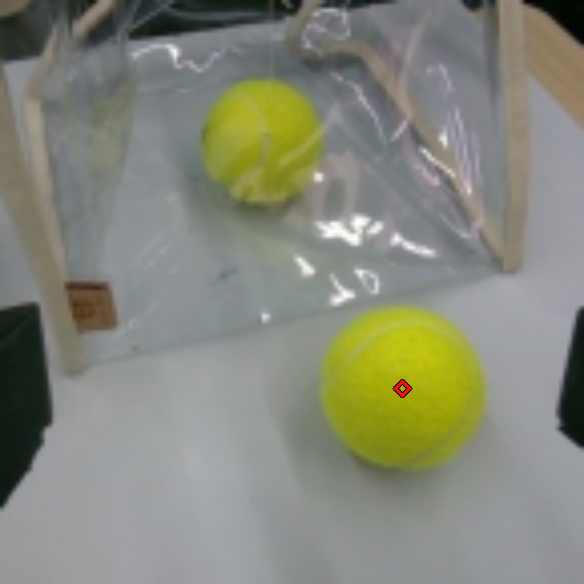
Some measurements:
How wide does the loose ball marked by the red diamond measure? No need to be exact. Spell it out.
Sixty-four millimetres

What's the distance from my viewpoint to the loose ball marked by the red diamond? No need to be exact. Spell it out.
One hundred ninety-three millimetres

